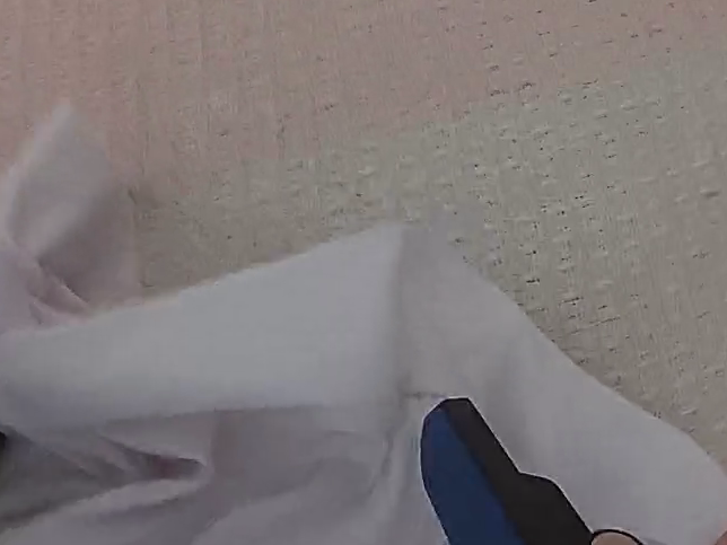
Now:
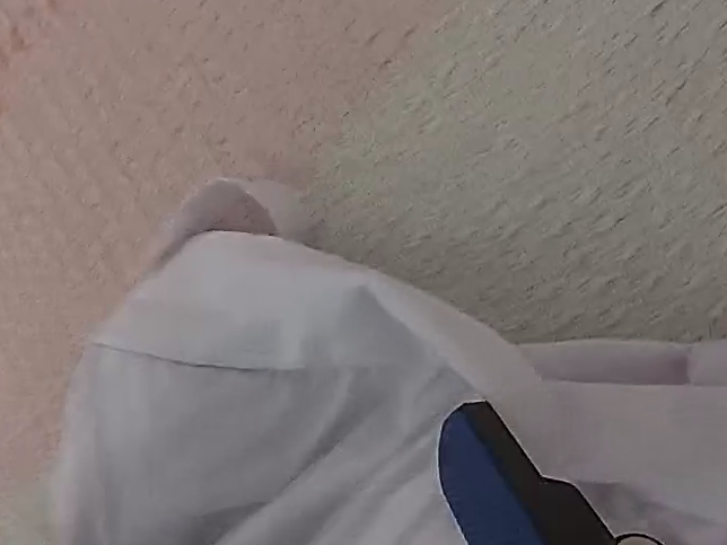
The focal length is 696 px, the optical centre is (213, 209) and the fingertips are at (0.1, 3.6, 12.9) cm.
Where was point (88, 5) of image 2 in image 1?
out of view
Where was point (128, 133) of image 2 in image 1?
out of view
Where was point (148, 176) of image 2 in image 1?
[227, 43]
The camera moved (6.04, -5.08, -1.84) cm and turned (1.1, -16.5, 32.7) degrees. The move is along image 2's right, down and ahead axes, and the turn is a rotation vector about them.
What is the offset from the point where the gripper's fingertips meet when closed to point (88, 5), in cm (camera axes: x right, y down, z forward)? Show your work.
Same point in image 1: out of view, so can't triangulate
Estimated depth ≈ 26.4 cm
Right of the camera ≈ -4.9 cm
Down from the camera ≈ -8.1 cm
From the fingertips = (right, down, depth) − fingertips = (-4.9, -8.1, 26.4) − (0.1, 3.6, 12.9) = (-5.0, -11.7, 13.5) cm
Is that point where the fingertips would close? no
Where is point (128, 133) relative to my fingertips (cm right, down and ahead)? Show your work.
Same point in image 1: out of view, so can't triangulate
Estimated depth ≈ 25.1 cm
Right of the camera = (x − centre x) × depth / focal length = (128 − 213) × 25.1 / 696 = -3.1 cm
Down from the camera = (y − centre y) × depth / focal length = (133 − 209) × 25.1 / 696 = -2.7 cm
From the fingertips = (right, down, depth) − fingertips = (-3.1, -2.7, 25.1) − (0.1, 3.6, 12.9) = (-3.2, -6.3, 12.2) cm
Is that point where the fingertips would close? no
